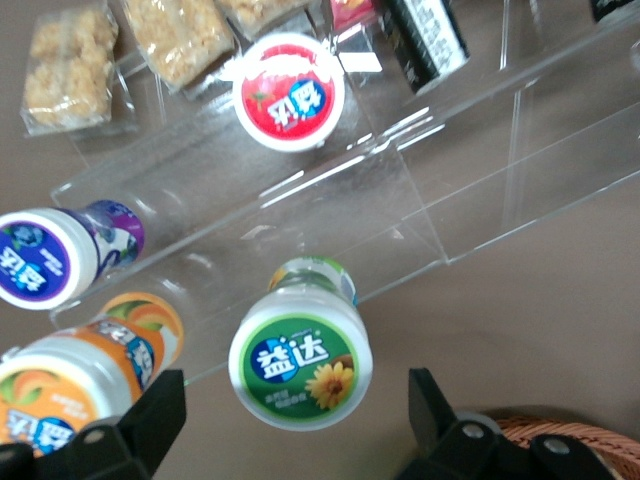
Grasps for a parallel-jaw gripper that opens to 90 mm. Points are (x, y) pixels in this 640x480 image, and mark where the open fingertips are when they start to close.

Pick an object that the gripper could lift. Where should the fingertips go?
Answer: [[239, 142], [354, 62]]

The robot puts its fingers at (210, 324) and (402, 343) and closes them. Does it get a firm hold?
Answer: Yes

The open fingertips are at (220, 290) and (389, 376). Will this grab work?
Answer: Yes

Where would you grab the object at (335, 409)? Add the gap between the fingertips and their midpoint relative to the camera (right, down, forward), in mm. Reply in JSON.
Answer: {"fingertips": [[221, 319], [390, 349]], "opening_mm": 78, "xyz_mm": [-8, 42, 174]}

